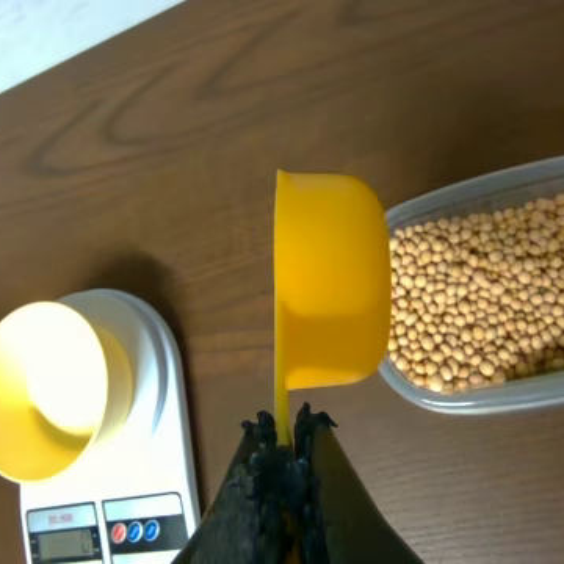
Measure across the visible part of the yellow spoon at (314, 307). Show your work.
True span ~ 2.5 cm
Opposite edges: (274, 307), (389, 307)
Span in the image = 389 - 274 = 115 px
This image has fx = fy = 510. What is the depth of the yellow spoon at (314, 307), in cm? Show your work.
Distance from the camera = focal length * true span / span in the image = 510 * 2.5 / 115 = 11.1 cm
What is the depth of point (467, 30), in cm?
36.8
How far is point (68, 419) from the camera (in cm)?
37.8
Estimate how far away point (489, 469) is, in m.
0.30
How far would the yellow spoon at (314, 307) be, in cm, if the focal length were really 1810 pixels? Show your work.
Distance from the camera = focal length * true span / span in the image = 1810 * 2.5 / 115 = 39.3 cm
